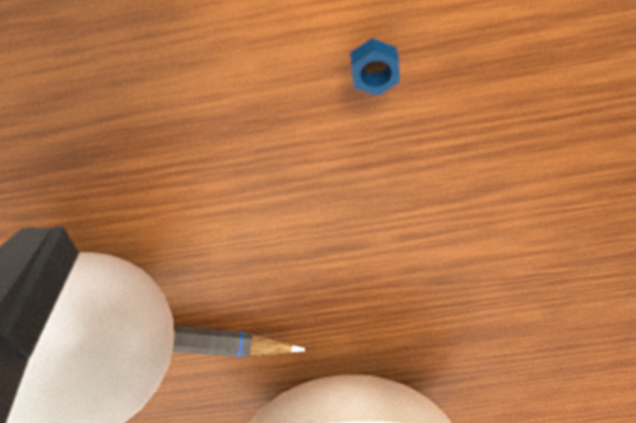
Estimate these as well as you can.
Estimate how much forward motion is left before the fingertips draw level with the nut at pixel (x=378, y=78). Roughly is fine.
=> Roughly 7 centimetres ahead of the tips.
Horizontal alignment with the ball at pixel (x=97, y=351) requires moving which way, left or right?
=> From what I can see, left.
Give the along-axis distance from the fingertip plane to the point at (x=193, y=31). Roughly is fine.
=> Looks like 7 centimetres.
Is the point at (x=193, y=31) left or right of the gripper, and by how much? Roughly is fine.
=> Close to 4 centimetres left.
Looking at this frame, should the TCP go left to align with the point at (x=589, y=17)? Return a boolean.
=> False
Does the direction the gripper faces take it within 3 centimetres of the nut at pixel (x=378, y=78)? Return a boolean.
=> True
